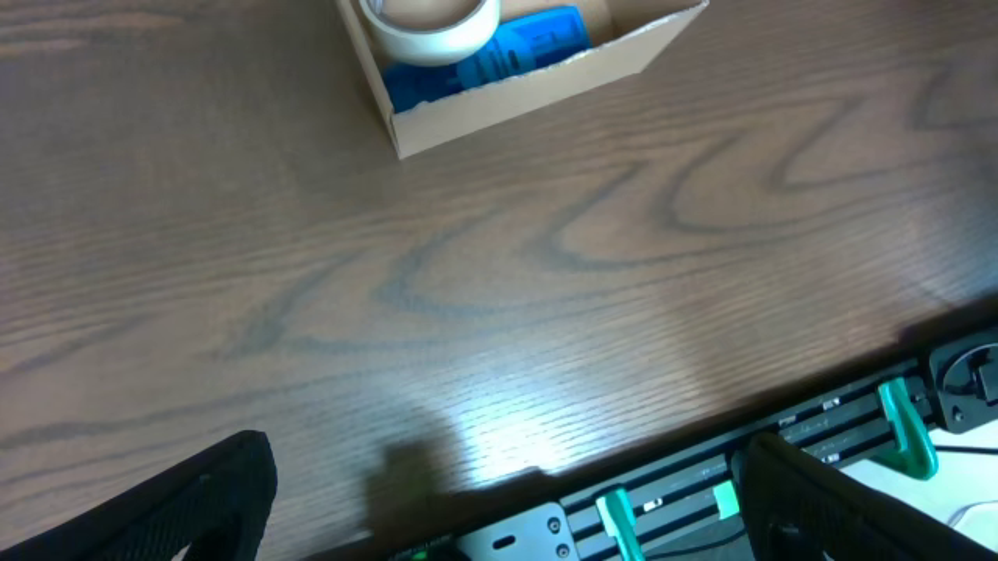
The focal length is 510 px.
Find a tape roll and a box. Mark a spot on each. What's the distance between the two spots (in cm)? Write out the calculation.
Tape roll: pixel (417, 47), depth ~ 30.8 cm
Box: pixel (626, 38), depth ~ 28.3 cm
Difference in the image plane ~ 12.2 cm
Depth difference = 30.8 - 28.3 = 2.5 cm
Distance = sqrt(difference in the image plane**2 + depth difference**2) = sqrt(12.2**2 + 2.5**2) = 12.5 cm
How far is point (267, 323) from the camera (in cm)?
34.2
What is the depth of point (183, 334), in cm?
33.5
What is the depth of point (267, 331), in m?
0.34
